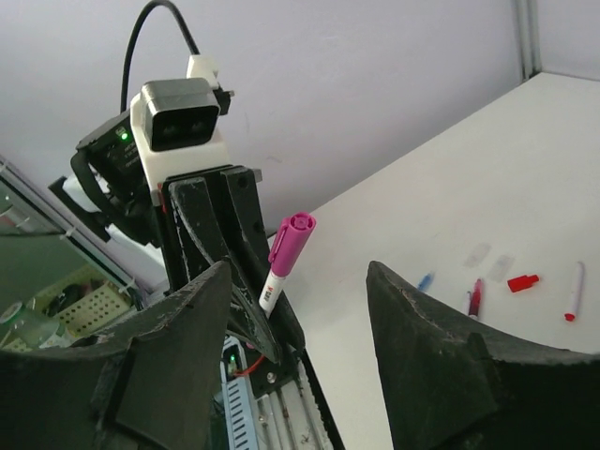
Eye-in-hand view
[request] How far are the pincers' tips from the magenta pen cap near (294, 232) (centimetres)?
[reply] Approx. 2.0 centimetres
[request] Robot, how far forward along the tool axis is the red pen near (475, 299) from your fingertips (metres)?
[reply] Approx. 0.136 metres
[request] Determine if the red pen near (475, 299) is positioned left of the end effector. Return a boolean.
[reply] False
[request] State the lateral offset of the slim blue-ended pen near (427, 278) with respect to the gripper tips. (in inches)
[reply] 7.2 inches to the right
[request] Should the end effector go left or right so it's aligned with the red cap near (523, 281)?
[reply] Right
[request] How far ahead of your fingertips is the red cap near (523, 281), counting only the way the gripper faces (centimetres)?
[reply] Approx. 14.5 centimetres
